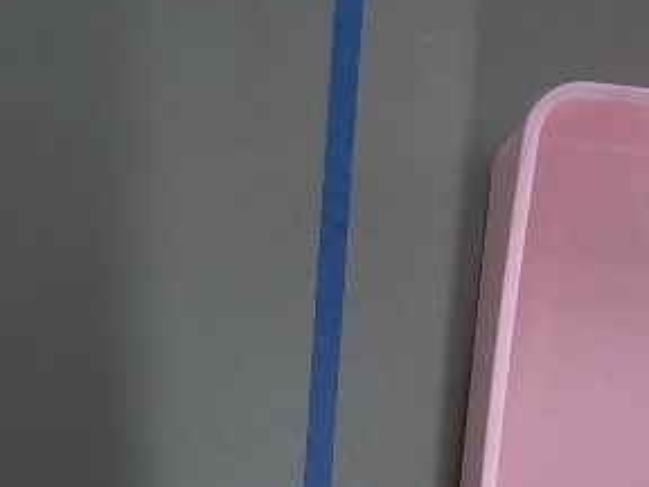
Question: Tell me if point (143, 134) is nearer to the camera than 20 centimeters.
Answer: Nope.

Question: Tell me if point (368, 312) is nearer to the camera than 30 centimeters.
Answer: Nope.

Question: Tell me if point (221, 10) is nearer to the camera than 51 centimeters.
Answer: Yep.

Question: Tell me if point (357, 409) is nearer to the camera than 80 centimeters.
Answer: Yep.

